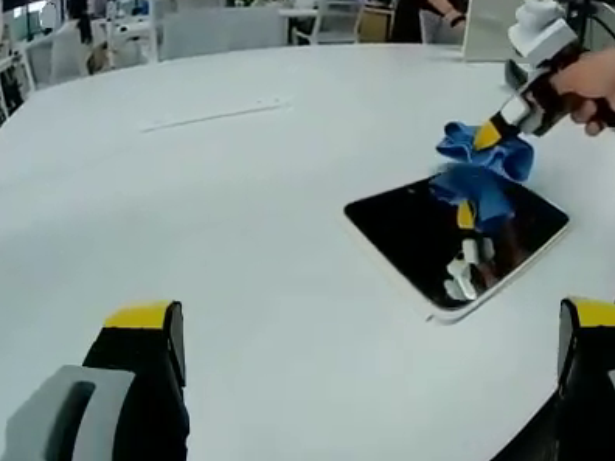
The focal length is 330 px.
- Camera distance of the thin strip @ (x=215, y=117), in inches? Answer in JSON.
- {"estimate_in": 22.7}
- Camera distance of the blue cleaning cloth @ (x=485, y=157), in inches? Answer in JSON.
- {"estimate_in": 13.2}
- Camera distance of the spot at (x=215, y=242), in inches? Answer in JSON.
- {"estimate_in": 12.5}
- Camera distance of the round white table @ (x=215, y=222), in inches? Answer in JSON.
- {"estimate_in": 13.4}
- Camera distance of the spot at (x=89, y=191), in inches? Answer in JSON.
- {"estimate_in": 15.5}
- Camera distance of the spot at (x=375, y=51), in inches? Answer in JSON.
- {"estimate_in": 43.1}
